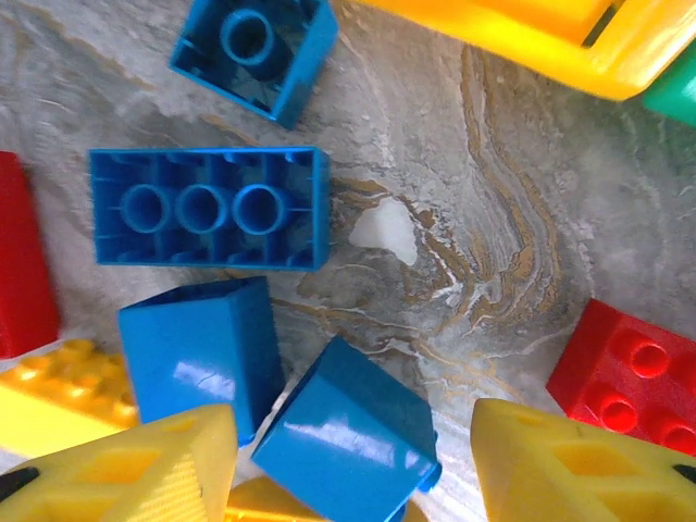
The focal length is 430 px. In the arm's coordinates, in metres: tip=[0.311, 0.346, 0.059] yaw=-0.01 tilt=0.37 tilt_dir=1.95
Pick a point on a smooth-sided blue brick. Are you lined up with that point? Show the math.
Smooth-sided blue brick: at (348, 436)
Spot straight below the gripper: (363, 392)
Offset right in the picture ≈ -0.003 m
Offset up in the picture ≈ -0.010 m
Picture right, in the arm's axes = (cos(yaw), sin(yaw)) = (cos(-0.01), sin(-0.01)) = (1.000, -0.010)
Picture up, in the arm's axes = (-sin(yaw), cos(yaw)) = (0.010, 1.000)
Move = offset right × picture right + offset up × picture up = -0.003 × (1.000, -0.010) + (-0.010) × (0.010, 1.000) = (-0.003, -0.010) m
New position = tip + move = (0.311, 0.346) + (-0.003, -0.010) = (0.308, 0.336) m
Distance to move = √((-0.003)² + (-0.010)²) = 0.010 m
Lined up (within 0.02 m)? 0.010 < 0.02, so yes
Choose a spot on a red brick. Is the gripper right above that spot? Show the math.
Red brick: at (631, 375)
Spot straight below the gripper: (363, 392)
Offset right in the picture ≈ 0.068 m
Offset up in the picture ≈ 0.004 m
Picture right, in the arm's axes = (cos(yaw), sin(yaw)) = (cos(-0.01), sin(-0.01)) = (1.000, -0.010)
Picture up, in the arm's axes = (-sin(yaw), cos(yaw)) = (0.010, 1.000)
Move = offset right × picture right + offset up × picture up = 0.068 × (1.000, -0.010) + 0.004 × (0.010, 1.000) = (0.068, 0.003) m
New position = tip + move = (0.311, 0.346) + (0.068, 0.003) = (0.379, 0.349) m
Distance to move = √(0.068² + 0.003²) = 0.068 m
Lined up (within 0.02 m)? 0.068 ≥ 0.02, so no
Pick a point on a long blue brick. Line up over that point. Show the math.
Long blue brick: at (208, 208)
Spot straight below the gripper: (363, 392)
Offset right in the picture ≈ -0.044 m
Offset up in the picture ≈ 0.050 m
Picture right, in the arm's axes = (cos(yaw), sin(yaw)) = (cos(-0.01), sin(-0.01)) = (1.000, -0.010)
Picture up, in the arm's axes = (-sin(yaw), cos(yaw)) = (0.010, 1.000)
Move = offset right × picture right + offset up × picture up = -0.044 × (1.000, -0.010) + 0.050 × (0.010, 1.000) = (-0.043, 0.050) m
New position = tip + move = (0.311, 0.346) + (-0.043, 0.050) = (0.268, 0.396) m
Distance to move = √((-0.043)² + 0.050²) = 0.066 m
Lined up already (within 0.02 m)? 0.066 ≥ 0.02, so no
